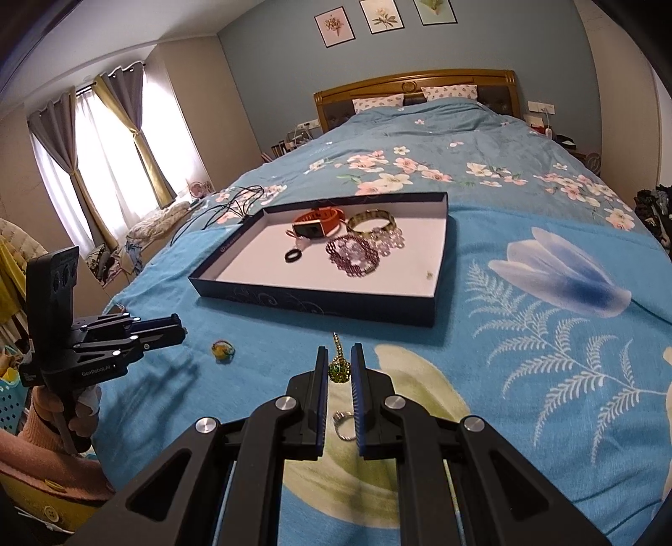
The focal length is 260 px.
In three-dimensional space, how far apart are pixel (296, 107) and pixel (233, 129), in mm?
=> Looks like 740 millimeters.
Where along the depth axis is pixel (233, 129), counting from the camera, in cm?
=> Its depth is about 226.5 centimeters.
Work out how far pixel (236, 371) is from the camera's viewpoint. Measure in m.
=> Approximately 0.204 meters.
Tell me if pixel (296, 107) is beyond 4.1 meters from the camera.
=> No
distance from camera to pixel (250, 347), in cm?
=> That's 22.2 centimeters.
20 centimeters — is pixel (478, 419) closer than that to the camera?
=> Yes
